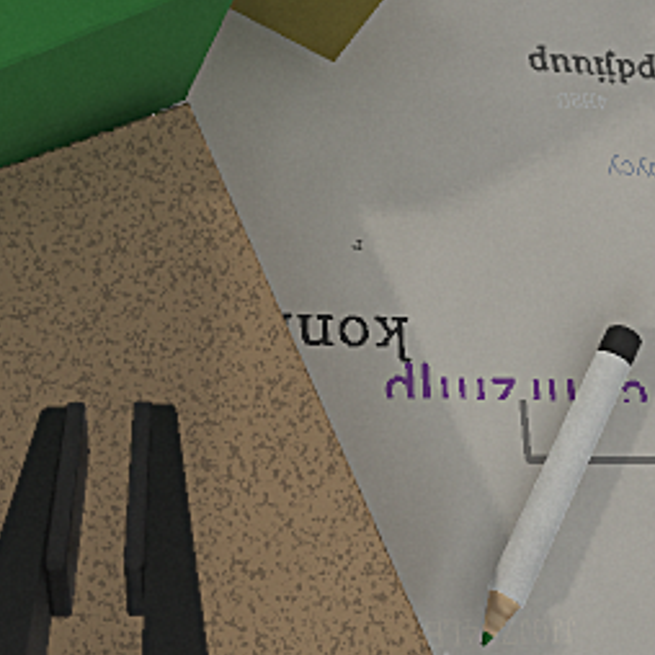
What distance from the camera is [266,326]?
0.23 metres

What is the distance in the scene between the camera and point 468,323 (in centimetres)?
27.2

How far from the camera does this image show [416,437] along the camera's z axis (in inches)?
10.36

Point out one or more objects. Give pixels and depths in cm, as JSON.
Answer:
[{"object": "box", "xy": [107, 321], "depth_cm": 22.4}, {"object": "pen", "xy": [558, 478], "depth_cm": 26.4}]

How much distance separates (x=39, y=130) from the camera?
0.22m

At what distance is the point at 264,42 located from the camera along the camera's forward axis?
26.7 cm

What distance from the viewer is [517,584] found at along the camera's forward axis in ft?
0.84
